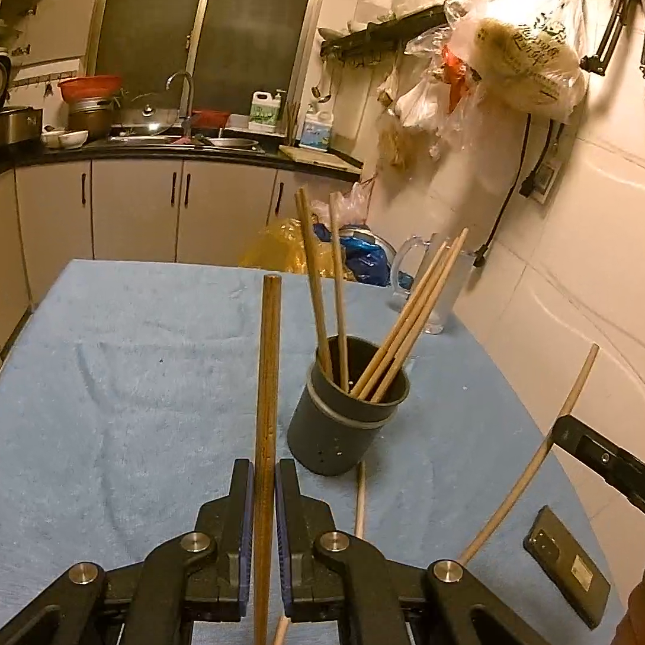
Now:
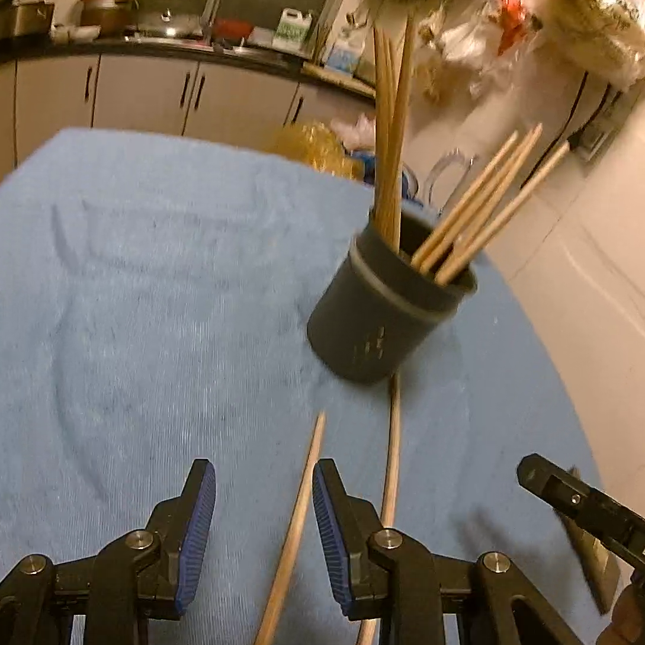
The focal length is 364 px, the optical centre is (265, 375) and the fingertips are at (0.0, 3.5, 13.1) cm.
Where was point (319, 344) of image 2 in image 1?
[296, 449]
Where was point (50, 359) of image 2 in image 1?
[98, 479]
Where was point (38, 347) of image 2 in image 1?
[88, 470]
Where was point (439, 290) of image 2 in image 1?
[375, 406]
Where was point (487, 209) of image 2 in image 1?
[421, 318]
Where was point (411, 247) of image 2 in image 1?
[360, 365]
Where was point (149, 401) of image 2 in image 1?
[175, 505]
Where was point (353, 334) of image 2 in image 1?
[318, 443]
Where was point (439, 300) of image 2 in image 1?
[377, 412]
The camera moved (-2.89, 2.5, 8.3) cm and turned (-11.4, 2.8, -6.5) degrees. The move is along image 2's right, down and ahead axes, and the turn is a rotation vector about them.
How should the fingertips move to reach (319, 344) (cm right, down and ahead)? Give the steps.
In image 1: (296, 449)
Lens distortion: small
With the camera's turn undone = (296, 449) rotated by (11.4, -2.8, 6.5) degrees = (273, 378)
Disparity in x = 273 - 319 = -46 px
Pixels from centre = 273 - 265 = 8 px
Depth = (focal length * move right - pixels from centre * move ahead) / disparity = (364 * (-2.89) - 8 * 8.3) / (-46) = (-1051.96 - 66.4) / (-46) = -1118.36 / (-46) = 24.3 cm
Right of the camera = (x - centre x) * depth / focal length = (319 - 265) * 24.3 / 364 = 3.6 cm
Down from the camera = (y - centre y) * depth / focal length = (344 - 375) * 24.3 / 364 = -2.1 cm
From the fingertips = (right, down, depth) - fingertips = (3.6, -2.1, 24.3) - (0.0, 3.5, 13.1) = (3.6, -5.6, 11.2) cm
If I closed now, would that point be between the fingertips? no
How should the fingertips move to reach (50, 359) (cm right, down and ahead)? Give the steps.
In image 1: (98, 479)
Lens distortion: too large to triangulate
Depth: about 18.6 cm
Right of the camera: about -12.6 cm
Down from the camera: about -0.9 cm
From the fingertips = (right, down, depth) - fingertips = (-12.6, -0.9, 18.6) - (0.0, 3.5, 13.1) = (-12.6, -4.4, 5.5) cm
If I closed now, would that point be between the fingertips? no
